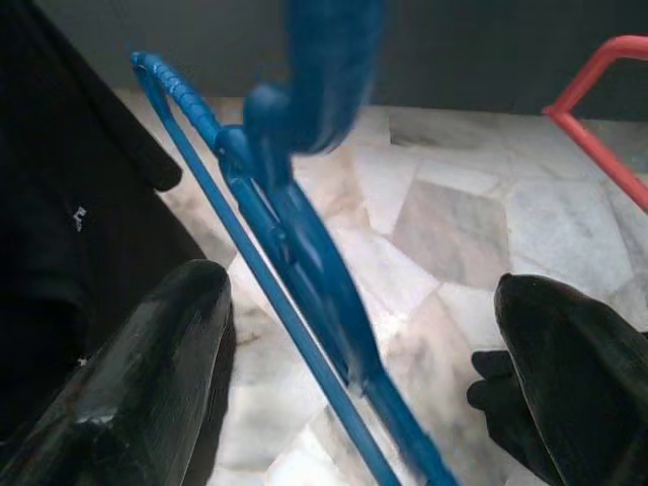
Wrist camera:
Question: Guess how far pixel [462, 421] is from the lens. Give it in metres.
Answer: around 0.78 metres

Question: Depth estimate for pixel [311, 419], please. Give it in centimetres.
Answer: around 78 centimetres

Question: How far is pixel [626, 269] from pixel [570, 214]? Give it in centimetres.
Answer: around 17 centimetres

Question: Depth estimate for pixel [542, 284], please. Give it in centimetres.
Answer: around 9 centimetres

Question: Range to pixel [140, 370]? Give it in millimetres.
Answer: around 61 millimetres

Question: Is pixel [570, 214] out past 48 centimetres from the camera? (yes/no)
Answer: yes

